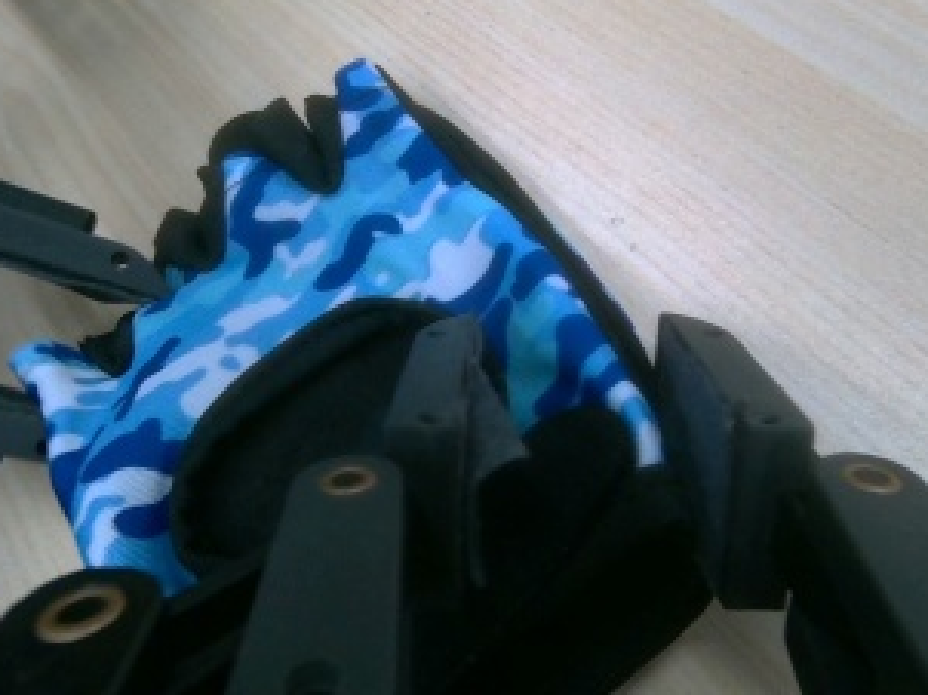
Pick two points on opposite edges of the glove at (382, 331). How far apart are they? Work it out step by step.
True span: about 8.7 cm
Edge pixels: (55, 491), (563, 244)
Apparent span = sqrt((563 - 55)^2 + (491 - 244)^2) = 565 px
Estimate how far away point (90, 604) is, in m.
0.055
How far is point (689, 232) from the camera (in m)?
0.122
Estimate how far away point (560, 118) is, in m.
0.137
